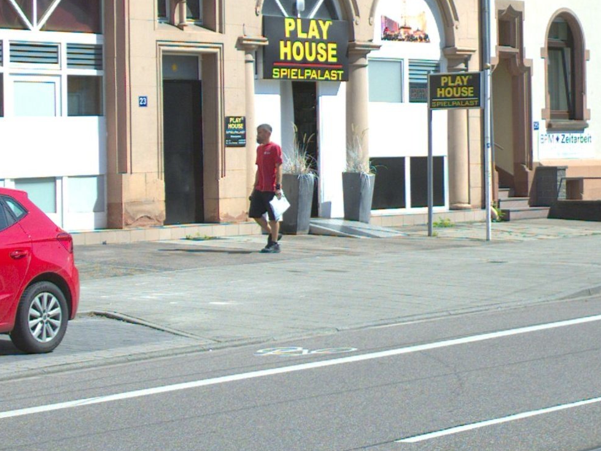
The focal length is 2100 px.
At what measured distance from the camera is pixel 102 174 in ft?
95.3

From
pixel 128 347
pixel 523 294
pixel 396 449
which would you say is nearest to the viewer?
pixel 396 449

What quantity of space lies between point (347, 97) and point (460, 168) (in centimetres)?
338

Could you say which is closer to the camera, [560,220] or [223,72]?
[223,72]

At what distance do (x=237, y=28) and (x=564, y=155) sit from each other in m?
9.42

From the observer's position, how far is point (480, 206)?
36103 millimetres

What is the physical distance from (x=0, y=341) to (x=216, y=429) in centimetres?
477

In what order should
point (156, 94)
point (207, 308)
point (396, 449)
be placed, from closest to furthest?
point (396, 449), point (207, 308), point (156, 94)

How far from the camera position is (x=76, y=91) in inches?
1129

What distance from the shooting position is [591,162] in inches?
1532

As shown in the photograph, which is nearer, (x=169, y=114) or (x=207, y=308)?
(x=207, y=308)

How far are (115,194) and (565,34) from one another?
11.9m

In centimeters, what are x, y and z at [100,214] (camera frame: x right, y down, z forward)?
(-278, -15, 2917)

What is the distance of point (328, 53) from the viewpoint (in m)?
32.6

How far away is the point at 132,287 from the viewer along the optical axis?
78.4ft

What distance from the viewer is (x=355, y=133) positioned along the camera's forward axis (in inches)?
1318

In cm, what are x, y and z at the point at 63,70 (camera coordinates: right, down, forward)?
(-322, -209, 2848)

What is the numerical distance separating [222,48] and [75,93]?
9.51 ft

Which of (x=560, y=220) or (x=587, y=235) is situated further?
(x=560, y=220)

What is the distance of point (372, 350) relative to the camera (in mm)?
18384

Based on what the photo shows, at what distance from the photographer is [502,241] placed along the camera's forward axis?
1237 inches

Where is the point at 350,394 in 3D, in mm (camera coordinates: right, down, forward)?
(346, 1158, 14583)

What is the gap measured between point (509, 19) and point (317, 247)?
26.6 ft
